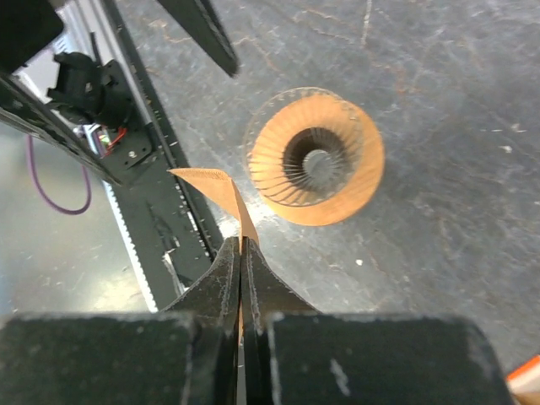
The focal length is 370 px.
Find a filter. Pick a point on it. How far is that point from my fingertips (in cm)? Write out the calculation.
Where the fingertips would meet: at (240, 246), depth ≈ 14.9 cm
Filter: at (313, 139), depth ≈ 33.9 cm
Ahead = object depth - fingertip depth = 33.9 - 14.9 = 19.0 cm
Right of the fingertips ≈ 6.5 cm
Down from the fingertips ≈ -7.7 cm
Total distance = √(ahead² + right² + down²) = √(19.0² + 6.5² + (-7.7)²) = 21.5 cm
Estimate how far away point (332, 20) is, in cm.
49.1
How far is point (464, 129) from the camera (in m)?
0.413
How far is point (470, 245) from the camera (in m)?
0.399
